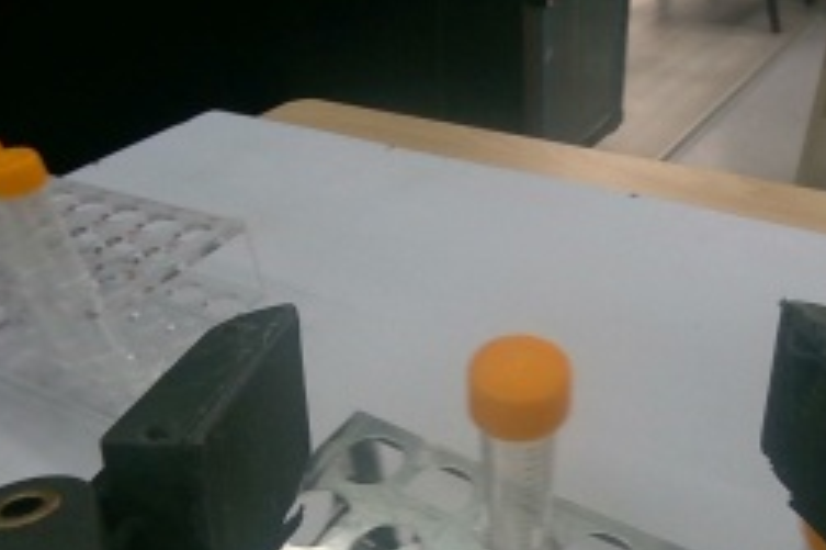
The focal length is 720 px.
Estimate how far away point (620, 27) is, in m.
1.962
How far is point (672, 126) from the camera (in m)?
2.359
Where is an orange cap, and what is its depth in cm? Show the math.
Position in the image: (518, 373)
Edge pixels: (521, 337), (521, 439)
Size in pixels = 439 - 337 = 102 px
True size ≈ 2.1 cm
Distance = focal length × true size / size in pixels = 720 × 2.1 / 102 = 14.8 cm
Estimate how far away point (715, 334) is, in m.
0.355
